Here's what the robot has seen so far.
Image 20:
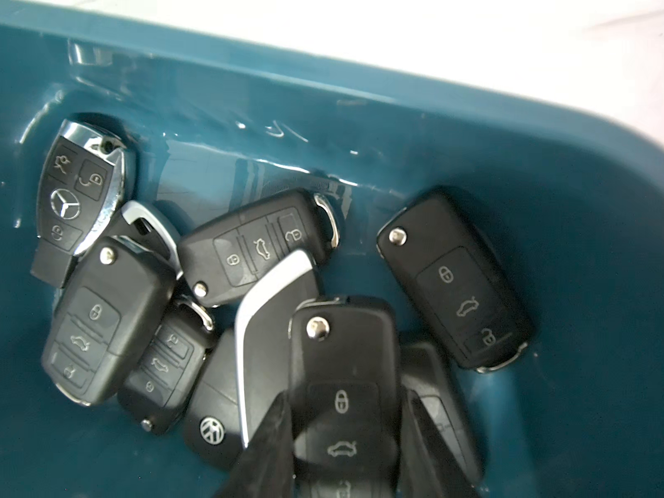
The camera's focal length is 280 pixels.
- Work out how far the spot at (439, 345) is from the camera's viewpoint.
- The spot at (439, 345) sits about 10.6cm away.
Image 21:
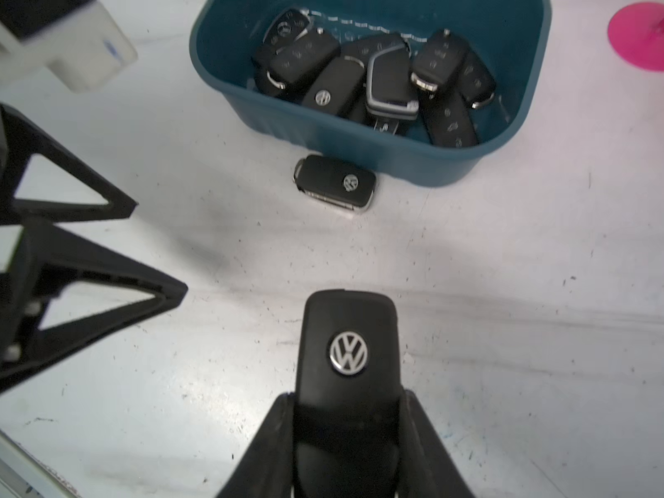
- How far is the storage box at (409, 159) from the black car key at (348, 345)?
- The distance is about 14.1cm.
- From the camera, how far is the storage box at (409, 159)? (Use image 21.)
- Maybe 18.9cm.
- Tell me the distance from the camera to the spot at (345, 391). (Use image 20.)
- 7.7cm from the camera.
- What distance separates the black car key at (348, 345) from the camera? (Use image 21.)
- The camera is 8.9cm from the black car key at (348, 345).
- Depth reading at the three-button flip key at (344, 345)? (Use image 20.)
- About 8.0cm.
